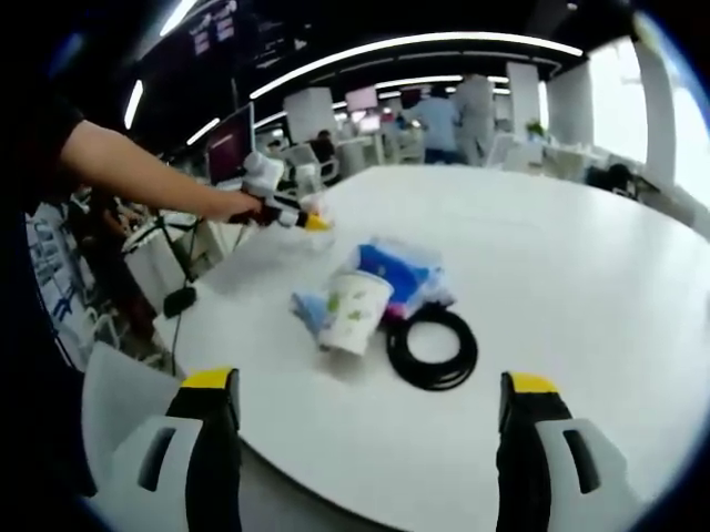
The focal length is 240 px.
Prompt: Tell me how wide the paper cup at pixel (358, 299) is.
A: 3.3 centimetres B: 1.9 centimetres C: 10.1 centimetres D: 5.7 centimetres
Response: D

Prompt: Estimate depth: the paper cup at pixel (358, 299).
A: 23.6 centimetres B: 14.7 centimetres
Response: A

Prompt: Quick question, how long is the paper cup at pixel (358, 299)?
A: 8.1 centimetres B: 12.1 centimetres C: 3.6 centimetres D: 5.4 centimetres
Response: A

